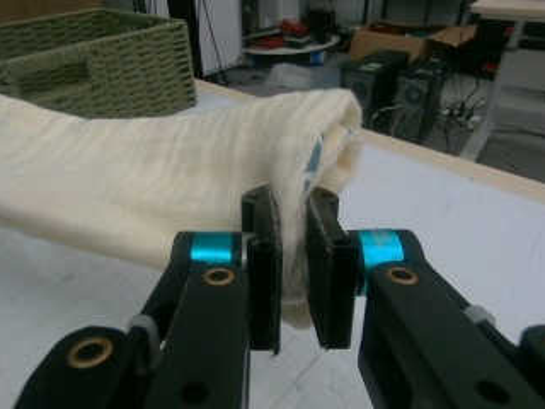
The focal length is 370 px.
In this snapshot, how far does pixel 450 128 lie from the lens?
1.951 m

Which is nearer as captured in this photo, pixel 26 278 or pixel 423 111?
pixel 26 278

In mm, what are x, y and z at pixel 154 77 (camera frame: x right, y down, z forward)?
(-162, -173, 494)

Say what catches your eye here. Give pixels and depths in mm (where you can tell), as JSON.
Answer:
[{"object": "cloth", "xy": [101, 179]}, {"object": "basket", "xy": [84, 60], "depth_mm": 419}]

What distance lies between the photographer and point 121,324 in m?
0.247

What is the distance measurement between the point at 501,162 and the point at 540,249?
1625mm

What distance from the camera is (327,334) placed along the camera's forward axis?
86mm

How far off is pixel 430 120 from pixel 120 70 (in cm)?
165.5

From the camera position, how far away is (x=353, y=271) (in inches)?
3.11

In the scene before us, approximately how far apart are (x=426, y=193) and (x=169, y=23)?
1.355ft

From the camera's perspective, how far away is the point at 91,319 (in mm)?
250

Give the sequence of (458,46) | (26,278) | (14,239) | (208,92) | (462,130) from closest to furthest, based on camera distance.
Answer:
(26,278) → (14,239) → (208,92) → (462,130) → (458,46)

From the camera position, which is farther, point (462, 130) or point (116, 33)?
point (462, 130)

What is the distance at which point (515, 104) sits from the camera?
88.08 inches

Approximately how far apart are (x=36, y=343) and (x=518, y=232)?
37.9 cm

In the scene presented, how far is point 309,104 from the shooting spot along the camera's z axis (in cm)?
10.9

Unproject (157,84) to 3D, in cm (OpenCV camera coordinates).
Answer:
(-15.9, -16.6, 50.1)

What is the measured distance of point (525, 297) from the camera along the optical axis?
268mm
